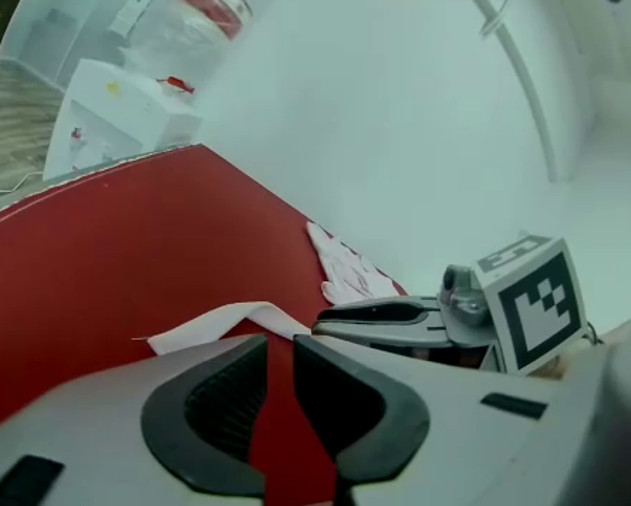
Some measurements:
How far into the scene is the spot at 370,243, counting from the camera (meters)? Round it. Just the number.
0.99
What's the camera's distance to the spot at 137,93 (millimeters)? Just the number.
279
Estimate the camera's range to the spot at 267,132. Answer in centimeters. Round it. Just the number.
65
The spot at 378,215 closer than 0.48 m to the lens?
nope
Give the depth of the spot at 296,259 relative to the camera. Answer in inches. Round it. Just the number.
17
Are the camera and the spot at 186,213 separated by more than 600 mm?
nope
